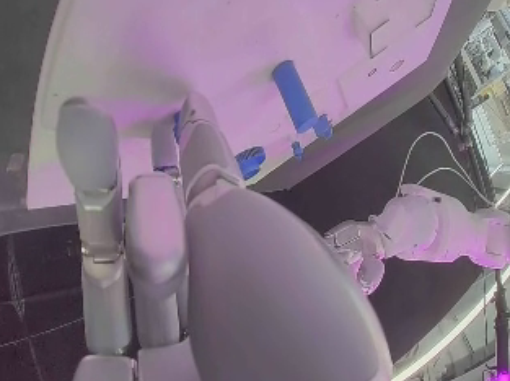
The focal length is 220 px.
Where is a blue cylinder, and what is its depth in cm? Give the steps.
Location: (287, 78)
Endpoints: (281, 64), (309, 128)
Span in the image = √((309 − 281)² + (128 − 64)²) = 70 px
Physical span ≈ 4.2 cm
Distance = focal length × physical span ÷ span in the image = 220 × 4.2 ÷ 70 = 13.2 cm
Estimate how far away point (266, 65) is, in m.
0.15
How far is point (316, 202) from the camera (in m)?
0.78
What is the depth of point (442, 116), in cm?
59.5
